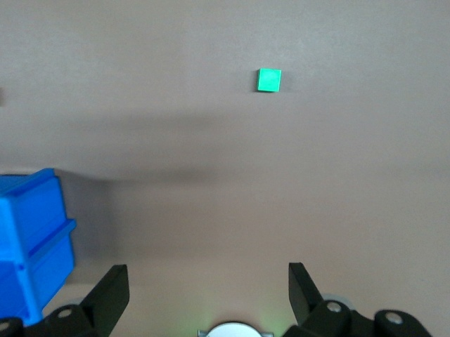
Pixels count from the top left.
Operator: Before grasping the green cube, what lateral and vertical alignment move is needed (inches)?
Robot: right 3.4 in, up 7.0 in
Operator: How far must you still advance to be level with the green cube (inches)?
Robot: 12.5 in
